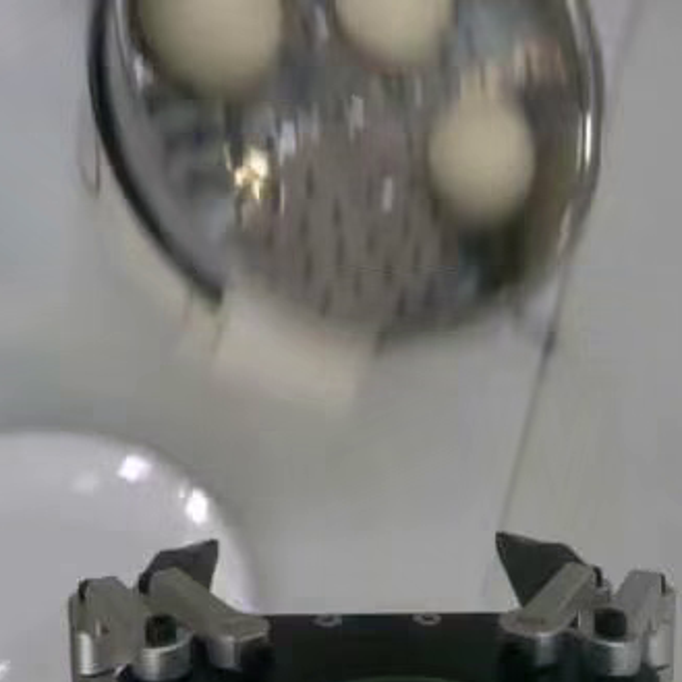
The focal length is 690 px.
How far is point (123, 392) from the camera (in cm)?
50.2
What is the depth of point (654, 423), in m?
0.56
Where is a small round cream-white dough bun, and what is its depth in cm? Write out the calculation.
Location: (212, 38)
Edges: (152, 49), (278, 49)
Size in the image = 278 - 152 = 126 px
Physical size ≈ 6.7 cm
Distance = focal length × physical size / size in the image = 690 × 6.7 / 126 = 36.7 cm
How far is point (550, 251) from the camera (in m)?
0.40
